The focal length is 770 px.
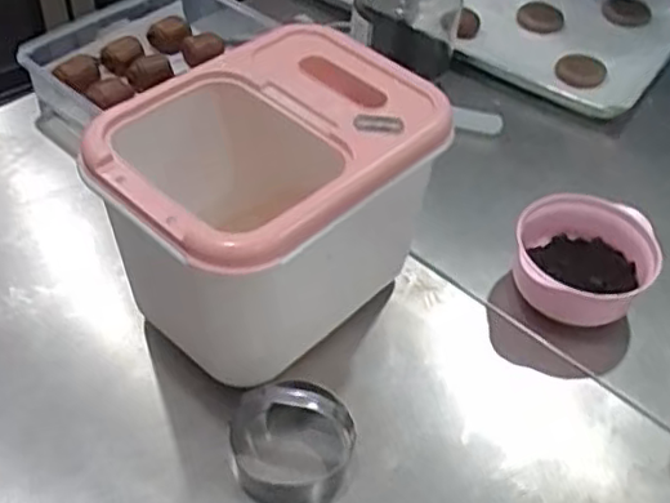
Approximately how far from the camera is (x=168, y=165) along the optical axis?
70.5cm

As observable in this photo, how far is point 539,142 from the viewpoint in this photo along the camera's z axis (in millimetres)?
972

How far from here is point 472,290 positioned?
0.815 m

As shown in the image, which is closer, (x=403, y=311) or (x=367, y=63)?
(x=367, y=63)

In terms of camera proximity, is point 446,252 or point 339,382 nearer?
point 339,382

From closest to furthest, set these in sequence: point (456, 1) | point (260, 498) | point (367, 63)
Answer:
point (260, 498) → point (367, 63) → point (456, 1)

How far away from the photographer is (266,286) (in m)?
0.621

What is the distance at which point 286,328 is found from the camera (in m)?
0.664

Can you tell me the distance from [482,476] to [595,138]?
529 millimetres

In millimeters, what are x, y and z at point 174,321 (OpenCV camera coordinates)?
(-135, 60, 650)

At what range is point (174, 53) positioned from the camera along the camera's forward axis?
3.361 feet

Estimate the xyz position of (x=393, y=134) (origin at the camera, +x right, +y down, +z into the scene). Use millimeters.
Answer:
(49, -96, 638)

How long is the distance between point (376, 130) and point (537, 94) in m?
0.485

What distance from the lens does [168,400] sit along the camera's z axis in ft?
2.274

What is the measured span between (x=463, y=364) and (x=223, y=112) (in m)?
0.330

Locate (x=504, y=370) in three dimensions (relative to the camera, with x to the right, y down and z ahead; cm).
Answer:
(16.7, 11.8, 74.7)

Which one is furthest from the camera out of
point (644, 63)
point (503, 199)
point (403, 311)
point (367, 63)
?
point (644, 63)

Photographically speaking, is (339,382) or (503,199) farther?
(503,199)

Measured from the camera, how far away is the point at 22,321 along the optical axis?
2.456 ft

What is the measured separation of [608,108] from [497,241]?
1.035 feet

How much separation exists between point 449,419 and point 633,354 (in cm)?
21.6

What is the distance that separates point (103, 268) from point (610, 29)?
86.6 cm

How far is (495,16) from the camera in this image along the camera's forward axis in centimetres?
117.8
